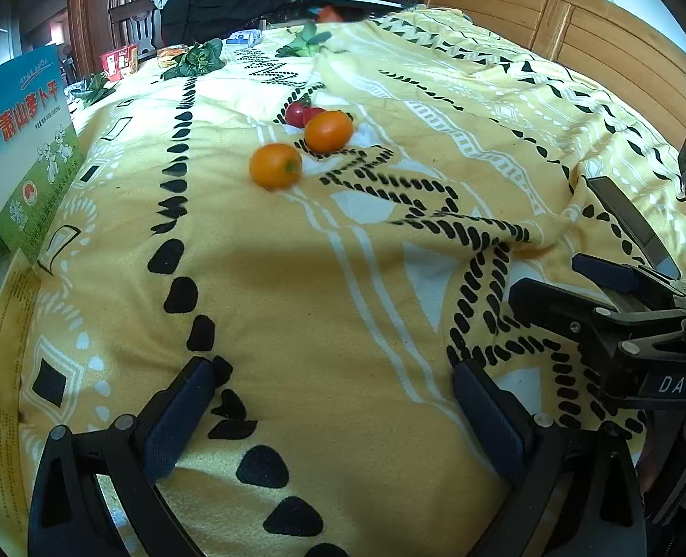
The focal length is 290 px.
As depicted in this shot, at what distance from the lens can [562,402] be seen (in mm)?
83

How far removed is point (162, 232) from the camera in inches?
4.65

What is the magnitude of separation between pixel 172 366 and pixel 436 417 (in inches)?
3.81

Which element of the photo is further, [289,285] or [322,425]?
[289,285]

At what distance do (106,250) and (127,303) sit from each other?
0.113 feet

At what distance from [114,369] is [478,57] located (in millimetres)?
804

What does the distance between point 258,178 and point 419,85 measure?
326 mm

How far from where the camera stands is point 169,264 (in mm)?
108

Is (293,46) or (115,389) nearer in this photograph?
(115,389)

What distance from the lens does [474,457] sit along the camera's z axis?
0.245 feet

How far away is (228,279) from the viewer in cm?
11.0

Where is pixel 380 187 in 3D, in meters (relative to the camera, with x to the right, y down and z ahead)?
(0.023, -0.055, 0.165)

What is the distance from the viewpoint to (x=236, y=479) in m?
0.066

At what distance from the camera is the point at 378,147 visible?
0.207 metres

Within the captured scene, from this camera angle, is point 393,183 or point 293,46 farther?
point 293,46

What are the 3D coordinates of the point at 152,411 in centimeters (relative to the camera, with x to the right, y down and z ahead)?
(-5.6, 3.9, 6.3)

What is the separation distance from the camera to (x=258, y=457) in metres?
0.071

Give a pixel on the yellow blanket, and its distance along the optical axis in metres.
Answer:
[337,296], 0.114 metres
